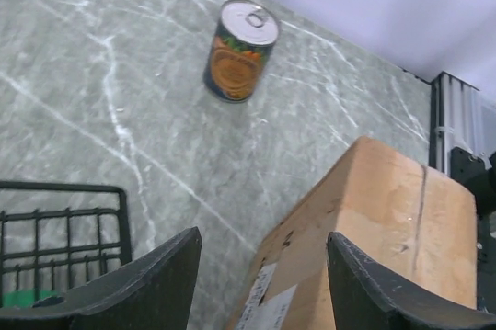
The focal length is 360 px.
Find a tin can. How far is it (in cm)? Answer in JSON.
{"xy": [248, 30], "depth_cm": 41.2}
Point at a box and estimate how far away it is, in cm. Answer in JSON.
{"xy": [408, 214], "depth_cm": 22.9}
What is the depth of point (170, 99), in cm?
46.3
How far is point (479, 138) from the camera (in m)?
0.672
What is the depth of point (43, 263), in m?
0.330
